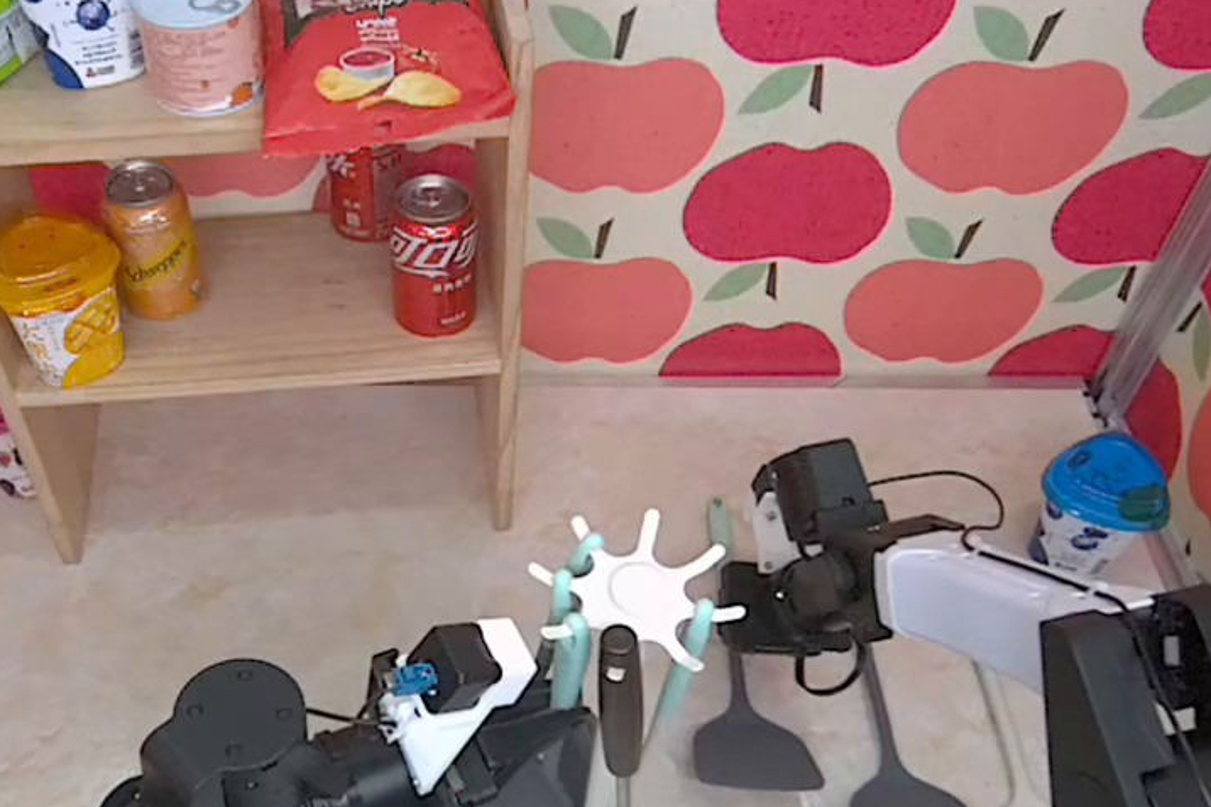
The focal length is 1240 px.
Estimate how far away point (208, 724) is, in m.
0.53
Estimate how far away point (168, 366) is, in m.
0.96
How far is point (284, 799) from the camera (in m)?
0.55
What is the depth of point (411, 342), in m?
0.97
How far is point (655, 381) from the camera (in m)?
1.28
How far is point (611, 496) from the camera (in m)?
1.14
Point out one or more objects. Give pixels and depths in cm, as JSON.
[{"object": "yellow mango cup", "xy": [68, 322], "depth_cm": 88.4}]
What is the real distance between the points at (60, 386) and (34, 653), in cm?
24.8
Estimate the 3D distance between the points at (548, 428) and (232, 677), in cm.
70.8
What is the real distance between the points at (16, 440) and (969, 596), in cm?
69.8
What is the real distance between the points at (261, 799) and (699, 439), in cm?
75.7
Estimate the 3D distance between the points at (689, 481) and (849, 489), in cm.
32.6
